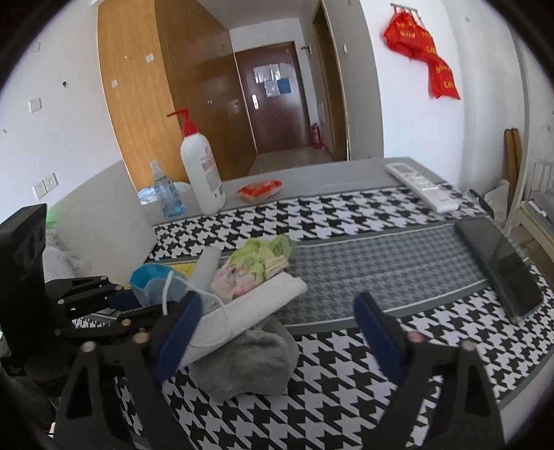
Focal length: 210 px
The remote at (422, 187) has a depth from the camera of 0.276 m.
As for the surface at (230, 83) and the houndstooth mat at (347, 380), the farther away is the surface at (230, 83).
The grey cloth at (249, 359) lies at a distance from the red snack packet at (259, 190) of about 0.288 m.
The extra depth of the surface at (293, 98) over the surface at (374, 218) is 2.797 m.
